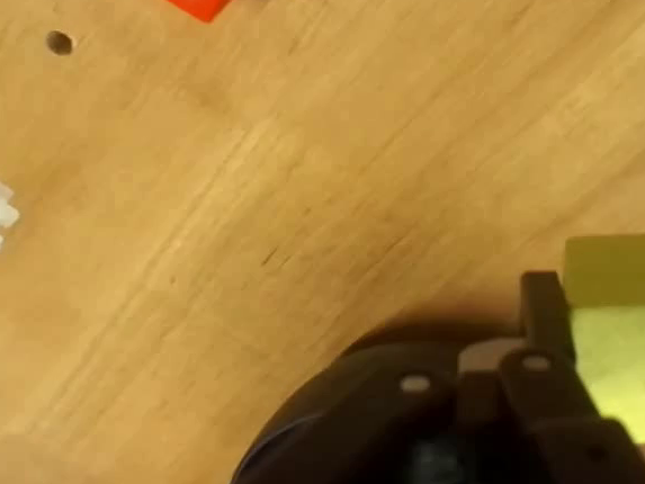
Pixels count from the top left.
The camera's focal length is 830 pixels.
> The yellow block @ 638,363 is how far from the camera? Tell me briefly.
The z-distance from the camera to the yellow block @ 638,363 is 5.8 inches.
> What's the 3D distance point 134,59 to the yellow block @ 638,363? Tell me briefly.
A string stretched from point 134,59 to the yellow block @ 638,363 would measure 9.0 inches.
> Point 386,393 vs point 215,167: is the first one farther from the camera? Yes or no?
No.
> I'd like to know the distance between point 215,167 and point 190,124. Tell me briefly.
Going straight from point 215,167 to point 190,124 covers 0.8 inches.
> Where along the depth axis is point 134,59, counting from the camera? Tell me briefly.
Point 134,59 appears at a camera distance of 12.5 inches.
